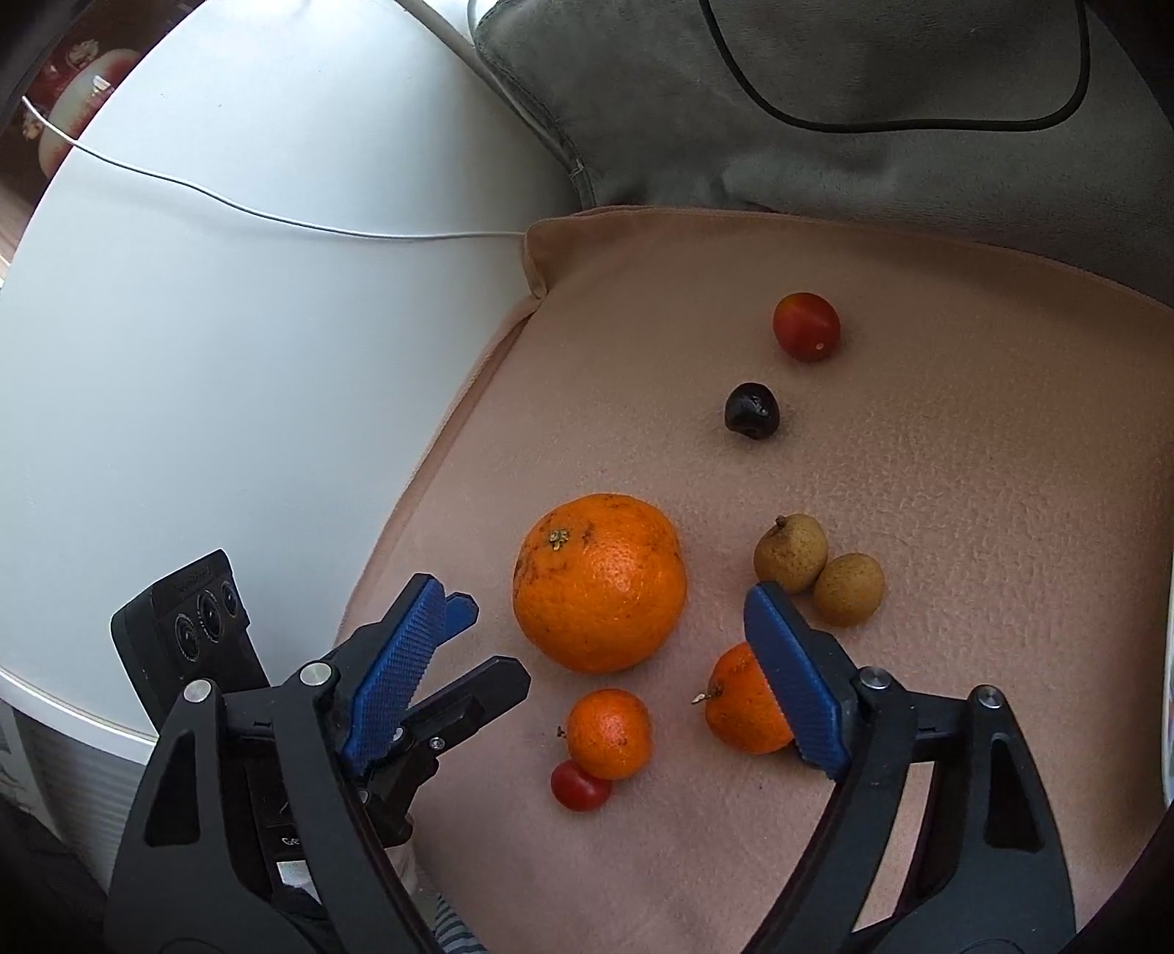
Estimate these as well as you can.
If you flipped this picture across its horizontal axis, on which side of the large orange at (601, 571) would the red cherry tomato at (805, 319) be: right or left? -> Right.
If a lid made to fit the large orange at (601, 571) were put over the red cherry tomato at (805, 319), would it be too small? -> No.
If a robot wrongly reported which side of the red cherry tomato at (805, 319) the large orange at (601, 571) is on, what did it report, right or left? -> Right.
If claim one is that the red cherry tomato at (805, 319) is narrower than the large orange at (601, 571) and claim two is that the red cherry tomato at (805, 319) is wider than the large orange at (601, 571), which is mistaken, claim two or claim one? -> Claim two.
